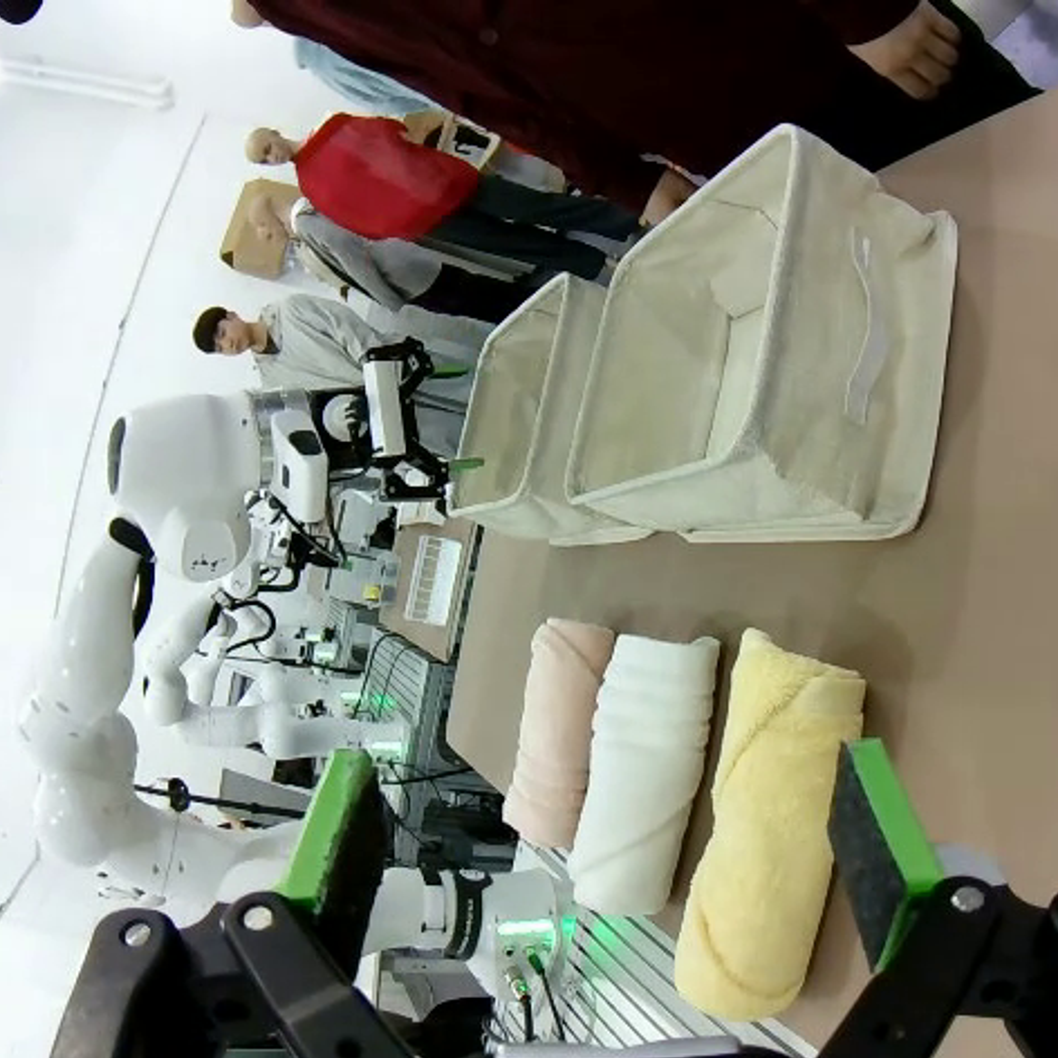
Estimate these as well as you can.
How much is the width of the white towel seen at (657, 689)? A rough figure will do.
8 cm

i need the depth for the cream towel seen at (568, 651)
A rough figure will do.
Looks like 73 cm.

closest to cam between the yellow towel seen at (763, 875) and the white towel seen at (657, 689)?
The yellow towel is closest.

